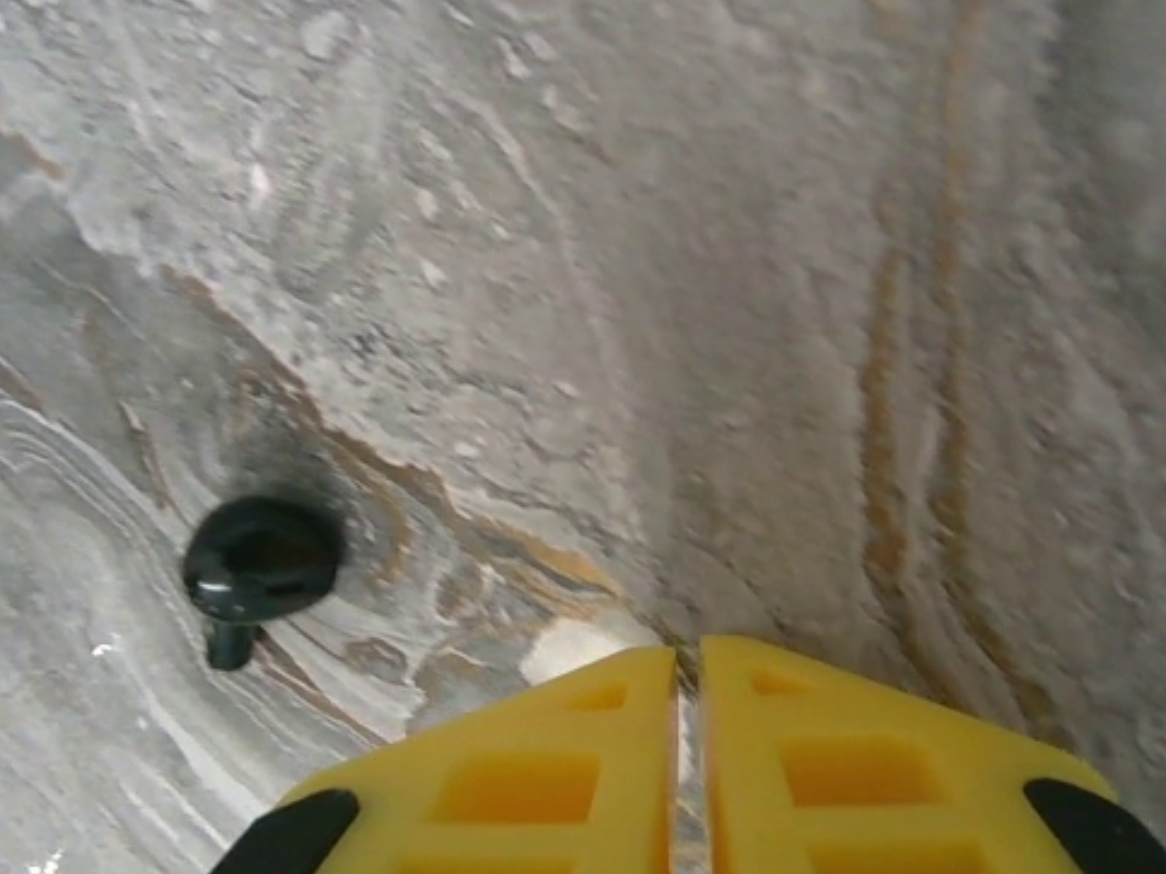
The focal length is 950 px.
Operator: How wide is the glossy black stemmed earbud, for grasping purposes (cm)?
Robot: 1.6
